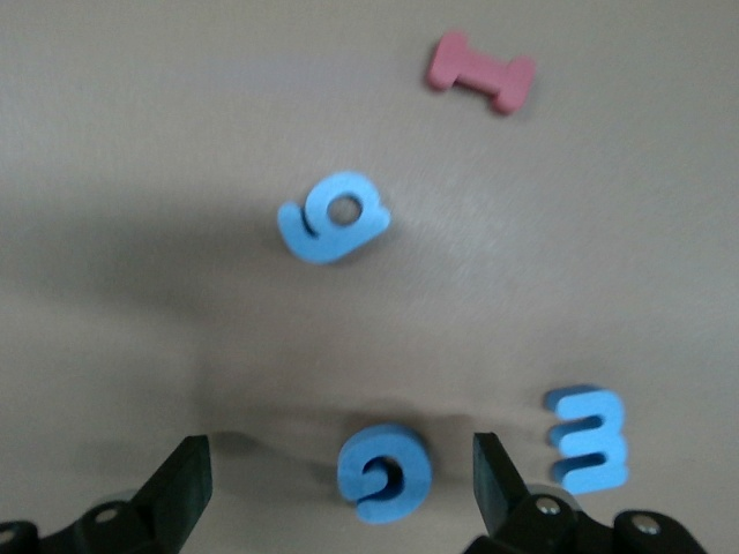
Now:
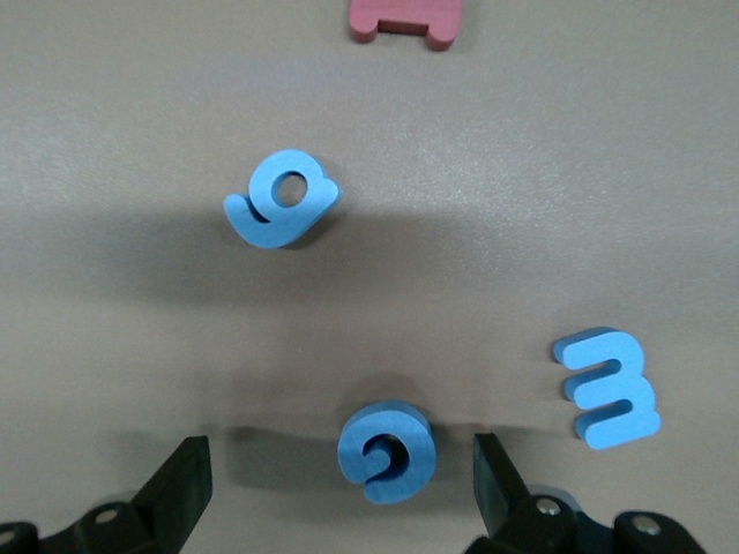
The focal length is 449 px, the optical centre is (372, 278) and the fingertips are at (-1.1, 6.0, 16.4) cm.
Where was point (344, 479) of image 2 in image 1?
[338, 497]
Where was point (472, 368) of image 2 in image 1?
[472, 405]
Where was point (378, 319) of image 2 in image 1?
[397, 346]
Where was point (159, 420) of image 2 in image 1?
[139, 431]
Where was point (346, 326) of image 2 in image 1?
[366, 348]
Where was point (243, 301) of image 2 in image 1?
[268, 311]
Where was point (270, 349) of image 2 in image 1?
[286, 361]
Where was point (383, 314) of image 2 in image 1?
[403, 342]
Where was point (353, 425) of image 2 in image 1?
[359, 443]
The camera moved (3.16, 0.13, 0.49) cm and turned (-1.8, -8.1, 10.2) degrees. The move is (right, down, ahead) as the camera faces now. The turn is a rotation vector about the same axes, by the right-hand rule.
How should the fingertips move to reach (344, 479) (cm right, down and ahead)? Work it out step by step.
In image 1: (338, 497)
Lens distortion: small
With the camera's turn undone = (338, 497) rotated by (1.8, 8.1, -10.2) degrees = (439, 478)
Parallax in x = 439 − 344 = 95 px
Pixels from centre = 439 − 372 = 67 px
Depth = (focal length × move right − pixels from centre × move ahead) / parallax = (449 × 3.16 − 67 × 0.49) / 95 = (1418.84 − 32.83) / 95 = 1386.01 / 95 = 14.6 cm
Right of the camera = (x − centre x) × depth / focal length = (344 − 372) × 14.6 / 449 = -0.9 cm
Down from the camera = (y − centre y) × depth / focal length = (479 − 278) × 14.6 / 449 = 6.5 cm
From the fingertips = (right, down, depth) − fingertips = (-0.9, 6.5, 14.6) − (-1.1, 6.0, 16.4) = (0.2, 0.5, -1.8) cm
Between the fingers? yes
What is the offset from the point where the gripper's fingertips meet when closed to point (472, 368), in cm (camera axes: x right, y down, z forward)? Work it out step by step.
In image 1: (472, 405)
Lens distortion: small
With the camera's turn undone = (472, 405) rotated by (1.8, 8.1, -10.2) degrees = (561, 369)
Parallax in x = 561 − 472 = 89 px
Pixels from centre = 561 − 372 = 189 px
Depth = (focal length × move right − pixels from centre × move ahead) / parallax = (449 × 3.16 − 189 × 0.49) / 89 = (1418.84 − 92.61) / 89 = 1326.23 / 89 = 14.9 cm
Right of the camera = (x − centre x) × depth / focal length = (472 − 372) × 14.9 / 449 = 3.3 cm
Down from the camera = (y − centre y) × depth / focal length = (368 − 278) × 14.9 / 449 = 3.0 cm
From the fingertips = (right, down, depth) − fingertips = (3.3, 3.0, 14.9) − (-1.1, 6.0, 16.4) = (4.4, -3.0, -1.5) cm
Between the fingers? no
